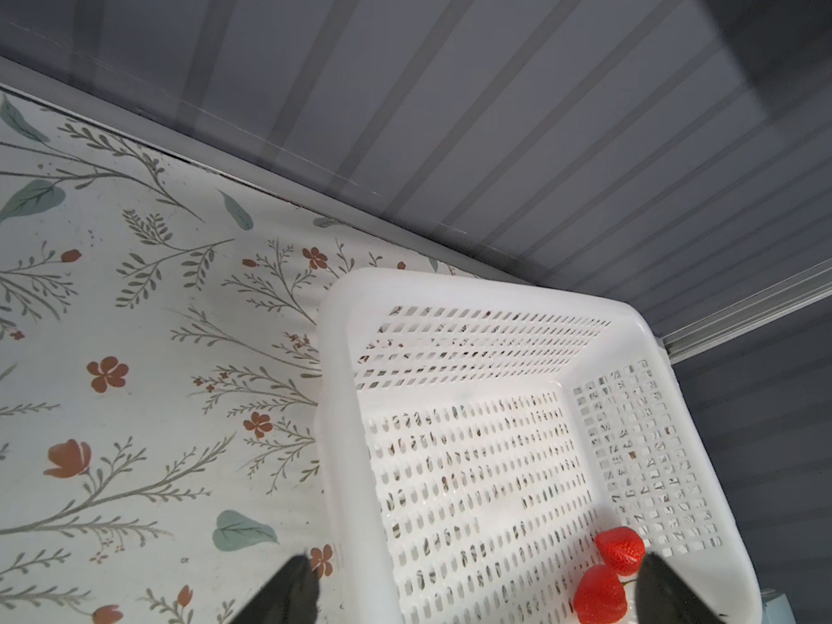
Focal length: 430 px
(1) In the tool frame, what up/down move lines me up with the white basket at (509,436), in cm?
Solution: down 16.2 cm
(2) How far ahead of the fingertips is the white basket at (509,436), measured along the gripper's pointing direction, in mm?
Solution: 238 mm
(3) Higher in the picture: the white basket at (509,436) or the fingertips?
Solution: the white basket at (509,436)
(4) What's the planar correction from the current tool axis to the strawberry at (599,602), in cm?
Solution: right 9.9 cm; down 24.2 cm
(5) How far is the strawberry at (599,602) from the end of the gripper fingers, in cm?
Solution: 30.2 cm
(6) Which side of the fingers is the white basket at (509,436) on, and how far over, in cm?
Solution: right 3.3 cm
